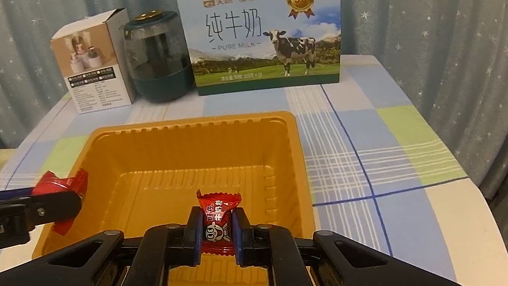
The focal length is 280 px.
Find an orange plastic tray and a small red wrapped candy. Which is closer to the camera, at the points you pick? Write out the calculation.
Orange plastic tray: at (295, 151), depth ≈ 27.2 cm
Small red wrapped candy: at (217, 217), depth ≈ 13.4 cm
Compare the depths: 13.4 < 27.2
Answer: small red wrapped candy
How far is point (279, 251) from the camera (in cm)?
7.7
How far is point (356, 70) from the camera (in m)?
0.508
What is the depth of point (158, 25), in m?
0.433
